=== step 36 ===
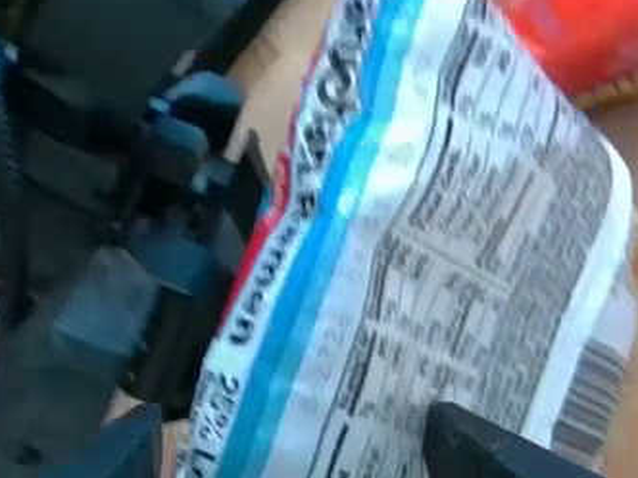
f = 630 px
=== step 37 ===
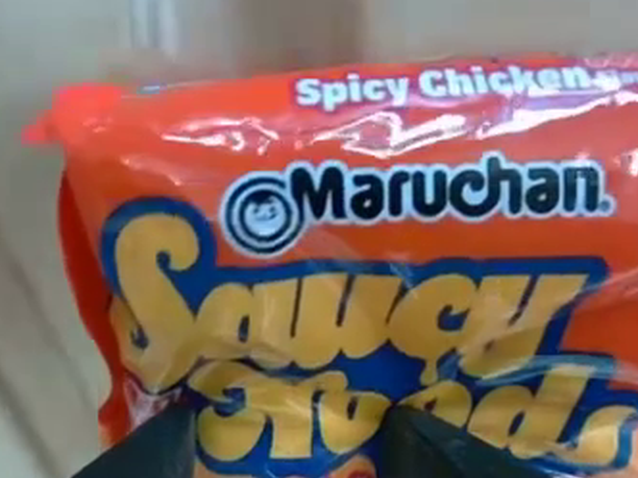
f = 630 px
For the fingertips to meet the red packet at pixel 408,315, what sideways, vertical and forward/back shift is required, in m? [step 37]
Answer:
Should be 0.014 m right, 0.025 m up and 0.006 m back.
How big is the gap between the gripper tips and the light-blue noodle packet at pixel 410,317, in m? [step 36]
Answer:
0.027 m away.
